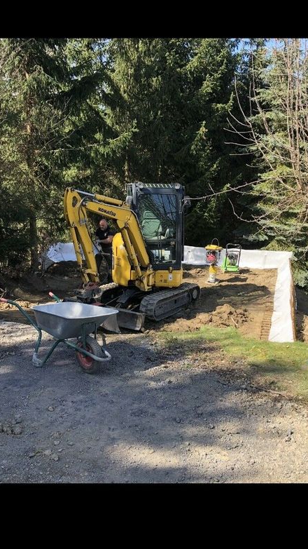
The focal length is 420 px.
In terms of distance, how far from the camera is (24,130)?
13781mm

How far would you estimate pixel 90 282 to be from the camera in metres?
8.89

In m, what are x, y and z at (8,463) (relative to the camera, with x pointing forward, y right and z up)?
(3.95, -1.36, -1.76)

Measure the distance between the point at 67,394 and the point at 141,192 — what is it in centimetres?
488

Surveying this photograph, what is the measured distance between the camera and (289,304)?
1012cm

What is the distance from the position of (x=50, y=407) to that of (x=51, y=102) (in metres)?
12.5

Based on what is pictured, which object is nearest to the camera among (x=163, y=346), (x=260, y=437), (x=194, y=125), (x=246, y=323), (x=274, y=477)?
(x=274, y=477)

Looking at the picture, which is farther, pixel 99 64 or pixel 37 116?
pixel 99 64

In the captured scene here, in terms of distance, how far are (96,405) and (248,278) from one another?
10.8 m

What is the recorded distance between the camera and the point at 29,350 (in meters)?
6.77

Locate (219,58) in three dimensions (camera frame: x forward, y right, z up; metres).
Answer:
(21.87, 3.48, 11.48)

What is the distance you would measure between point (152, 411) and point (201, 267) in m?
13.0

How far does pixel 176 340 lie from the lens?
7.81 m

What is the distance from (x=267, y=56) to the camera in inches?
233

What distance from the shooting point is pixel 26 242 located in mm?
12362

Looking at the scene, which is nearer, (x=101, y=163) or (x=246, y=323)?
(x=246, y=323)

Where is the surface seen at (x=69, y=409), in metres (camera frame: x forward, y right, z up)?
(5.03, -1.01, -1.60)

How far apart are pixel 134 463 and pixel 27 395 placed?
195cm

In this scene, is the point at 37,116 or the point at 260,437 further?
the point at 37,116

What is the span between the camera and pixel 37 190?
13.8 m

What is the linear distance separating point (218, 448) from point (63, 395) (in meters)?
2.11

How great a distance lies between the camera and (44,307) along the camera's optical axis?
20.4 feet

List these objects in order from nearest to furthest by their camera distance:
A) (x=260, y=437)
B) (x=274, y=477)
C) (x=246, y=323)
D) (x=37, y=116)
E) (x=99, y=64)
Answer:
(x=274, y=477)
(x=260, y=437)
(x=246, y=323)
(x=37, y=116)
(x=99, y=64)
